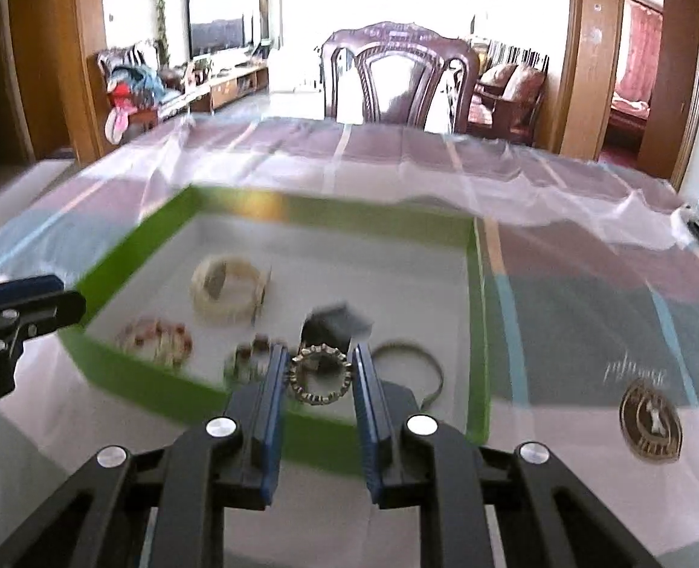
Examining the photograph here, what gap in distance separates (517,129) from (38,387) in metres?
2.757

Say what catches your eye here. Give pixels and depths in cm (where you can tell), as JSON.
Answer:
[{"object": "wooden chair", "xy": [401, 81], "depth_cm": 92.2}, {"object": "beaded ring", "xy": [319, 374]}]

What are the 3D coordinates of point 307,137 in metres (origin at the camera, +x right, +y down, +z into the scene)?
(-0.076, -0.276, 0.661)

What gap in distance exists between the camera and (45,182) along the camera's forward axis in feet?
7.680

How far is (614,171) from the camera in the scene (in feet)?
2.093

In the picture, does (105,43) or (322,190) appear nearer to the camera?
(322,190)

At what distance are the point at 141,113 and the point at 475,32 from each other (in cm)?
469.7

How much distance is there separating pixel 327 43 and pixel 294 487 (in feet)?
3.510

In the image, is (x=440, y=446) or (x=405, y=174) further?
(x=405, y=174)

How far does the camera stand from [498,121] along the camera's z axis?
226.0cm

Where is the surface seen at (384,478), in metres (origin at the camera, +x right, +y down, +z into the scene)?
(0.008, 0.040, 0.069)

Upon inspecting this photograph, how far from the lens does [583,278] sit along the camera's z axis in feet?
1.134

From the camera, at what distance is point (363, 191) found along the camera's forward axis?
0.486m

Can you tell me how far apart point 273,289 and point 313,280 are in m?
0.037

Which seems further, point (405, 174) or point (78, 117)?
point (78, 117)

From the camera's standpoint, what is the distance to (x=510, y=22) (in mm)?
2920

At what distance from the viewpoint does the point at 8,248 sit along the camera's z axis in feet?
1.211

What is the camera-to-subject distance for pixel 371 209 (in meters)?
0.317
